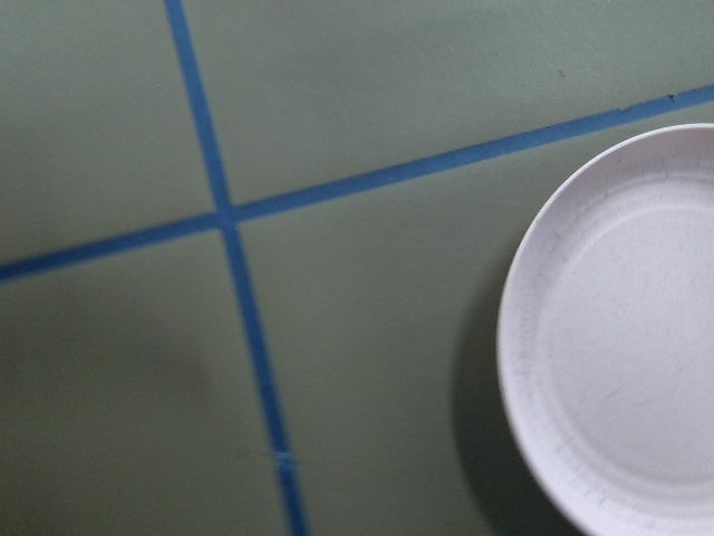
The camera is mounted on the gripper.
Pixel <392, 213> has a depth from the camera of 26 cm.
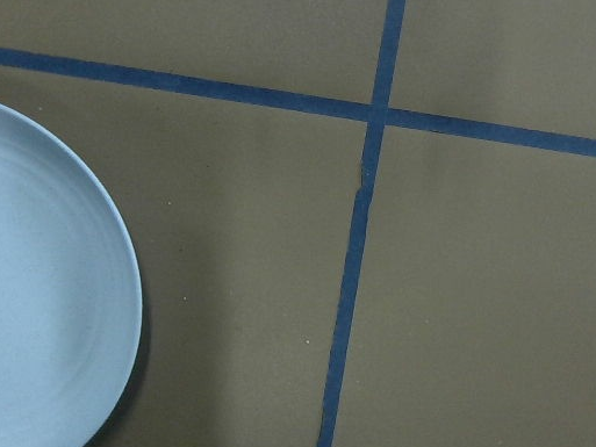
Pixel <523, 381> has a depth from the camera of 33 cm.
